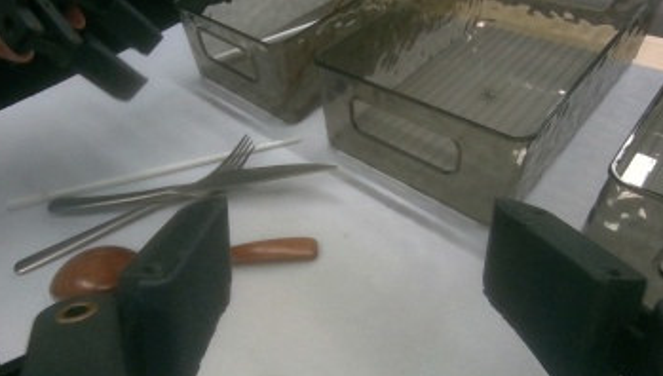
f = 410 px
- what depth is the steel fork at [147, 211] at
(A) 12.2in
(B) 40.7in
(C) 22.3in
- (A)
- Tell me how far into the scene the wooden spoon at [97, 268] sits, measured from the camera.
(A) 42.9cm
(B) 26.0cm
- (B)
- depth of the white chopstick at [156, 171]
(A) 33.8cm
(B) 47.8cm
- (A)
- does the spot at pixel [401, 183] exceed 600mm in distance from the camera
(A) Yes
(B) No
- (B)
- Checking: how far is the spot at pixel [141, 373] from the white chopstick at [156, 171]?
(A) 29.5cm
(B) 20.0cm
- (A)
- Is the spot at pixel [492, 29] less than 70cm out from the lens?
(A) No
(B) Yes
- (B)
